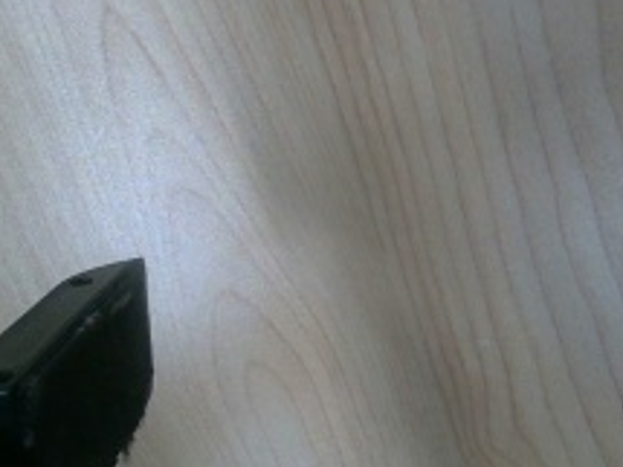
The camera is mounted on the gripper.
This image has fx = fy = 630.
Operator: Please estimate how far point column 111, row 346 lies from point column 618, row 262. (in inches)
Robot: 5.4
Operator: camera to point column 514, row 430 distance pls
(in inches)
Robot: 6.9
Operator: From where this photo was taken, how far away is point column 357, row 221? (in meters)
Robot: 0.165
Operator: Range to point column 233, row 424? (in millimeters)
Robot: 176
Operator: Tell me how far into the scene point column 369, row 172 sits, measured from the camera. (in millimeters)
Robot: 163
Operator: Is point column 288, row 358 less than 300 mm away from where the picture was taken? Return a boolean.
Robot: True
